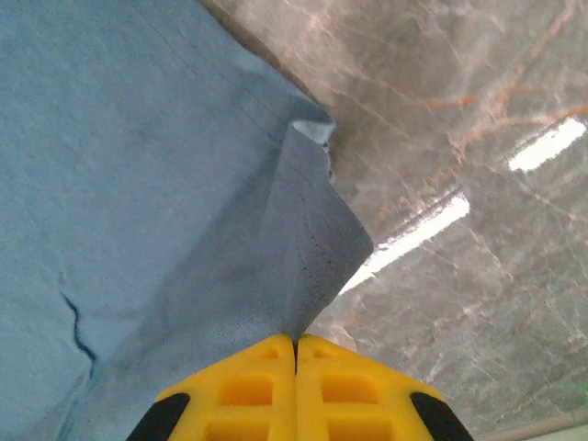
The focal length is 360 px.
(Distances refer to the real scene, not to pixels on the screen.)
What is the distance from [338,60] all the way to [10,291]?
0.236 m

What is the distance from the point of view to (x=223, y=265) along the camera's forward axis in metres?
0.168

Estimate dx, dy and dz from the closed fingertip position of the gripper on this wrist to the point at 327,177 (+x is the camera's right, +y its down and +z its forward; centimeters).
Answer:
(1.0, -4.9, 2.9)

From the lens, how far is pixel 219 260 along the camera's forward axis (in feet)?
0.551

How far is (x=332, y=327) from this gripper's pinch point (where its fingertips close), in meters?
0.082

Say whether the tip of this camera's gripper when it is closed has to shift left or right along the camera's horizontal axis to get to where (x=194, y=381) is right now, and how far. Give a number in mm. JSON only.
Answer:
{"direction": "left", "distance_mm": 20}

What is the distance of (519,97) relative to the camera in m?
0.108

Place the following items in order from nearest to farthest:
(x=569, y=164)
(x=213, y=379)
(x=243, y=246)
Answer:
(x=213, y=379) → (x=569, y=164) → (x=243, y=246)

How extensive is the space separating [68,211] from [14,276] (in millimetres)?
71

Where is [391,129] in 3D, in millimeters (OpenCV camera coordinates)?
(32, -30, 122)

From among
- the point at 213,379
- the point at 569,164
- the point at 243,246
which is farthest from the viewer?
the point at 243,246

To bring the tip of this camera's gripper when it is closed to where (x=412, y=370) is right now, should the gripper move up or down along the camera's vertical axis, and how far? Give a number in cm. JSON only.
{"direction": "down", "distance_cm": 3.9}

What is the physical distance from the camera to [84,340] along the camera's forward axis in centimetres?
22.9

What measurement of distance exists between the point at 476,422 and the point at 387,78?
6.76 inches

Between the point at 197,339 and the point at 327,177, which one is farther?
the point at 197,339

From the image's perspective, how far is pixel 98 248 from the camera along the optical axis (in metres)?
0.189

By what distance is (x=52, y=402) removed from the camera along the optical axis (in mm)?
274

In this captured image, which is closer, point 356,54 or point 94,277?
point 356,54

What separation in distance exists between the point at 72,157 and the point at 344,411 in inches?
6.49

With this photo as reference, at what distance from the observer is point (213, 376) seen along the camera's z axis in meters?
0.070

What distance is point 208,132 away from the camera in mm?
141

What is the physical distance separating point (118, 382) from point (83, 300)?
6.2 cm

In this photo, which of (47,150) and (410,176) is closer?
(410,176)

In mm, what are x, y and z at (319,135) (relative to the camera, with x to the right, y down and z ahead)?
(7, -29, 125)

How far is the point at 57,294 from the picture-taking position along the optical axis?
213 mm

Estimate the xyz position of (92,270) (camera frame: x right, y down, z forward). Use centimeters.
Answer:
(-11.4, 2.9, 19.7)

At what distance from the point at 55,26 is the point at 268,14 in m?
0.084
